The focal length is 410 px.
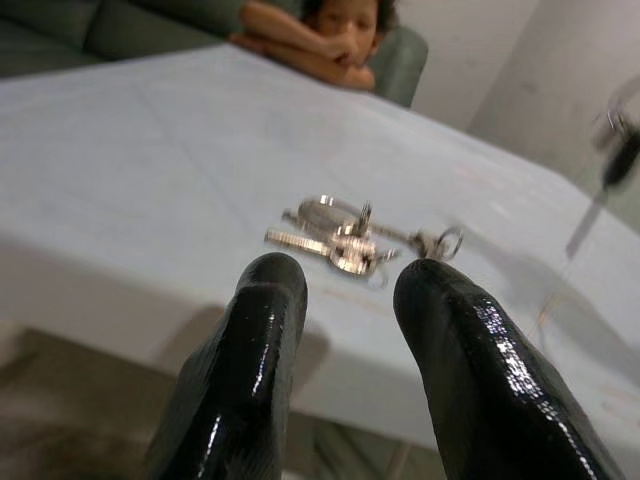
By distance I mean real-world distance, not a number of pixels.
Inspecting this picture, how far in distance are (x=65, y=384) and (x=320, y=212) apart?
0.910m

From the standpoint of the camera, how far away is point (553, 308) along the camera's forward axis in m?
0.272

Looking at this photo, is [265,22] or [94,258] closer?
[94,258]

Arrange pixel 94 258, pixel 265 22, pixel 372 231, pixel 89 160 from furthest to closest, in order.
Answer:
1. pixel 265 22
2. pixel 372 231
3. pixel 89 160
4. pixel 94 258

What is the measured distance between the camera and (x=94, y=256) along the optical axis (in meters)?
0.149

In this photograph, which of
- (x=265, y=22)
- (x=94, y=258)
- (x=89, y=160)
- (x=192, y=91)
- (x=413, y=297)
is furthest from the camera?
(x=265, y=22)

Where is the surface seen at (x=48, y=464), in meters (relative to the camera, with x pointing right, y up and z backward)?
(-0.558, -0.457, -0.794)

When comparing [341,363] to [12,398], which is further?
[12,398]

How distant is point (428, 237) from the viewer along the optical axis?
0.274m

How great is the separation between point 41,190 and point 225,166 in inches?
4.35

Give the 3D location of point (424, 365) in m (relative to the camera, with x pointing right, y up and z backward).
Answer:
(0.021, -0.028, -0.086)

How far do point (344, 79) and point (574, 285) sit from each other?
651 millimetres

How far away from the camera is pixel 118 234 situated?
0.162 meters

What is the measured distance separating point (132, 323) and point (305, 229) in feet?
0.333

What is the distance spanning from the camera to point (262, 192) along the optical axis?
0.247m

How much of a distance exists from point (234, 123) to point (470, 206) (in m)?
0.240

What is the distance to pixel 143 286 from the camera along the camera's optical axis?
15.2 centimetres

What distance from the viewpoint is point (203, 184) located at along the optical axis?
0.743 ft

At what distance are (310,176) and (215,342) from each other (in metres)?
0.245

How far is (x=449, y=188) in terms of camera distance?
43.6 cm

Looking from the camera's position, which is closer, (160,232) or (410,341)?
(410,341)

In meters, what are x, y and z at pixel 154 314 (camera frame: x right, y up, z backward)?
(-0.068, -0.031, -0.156)

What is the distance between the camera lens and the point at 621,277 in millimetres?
398
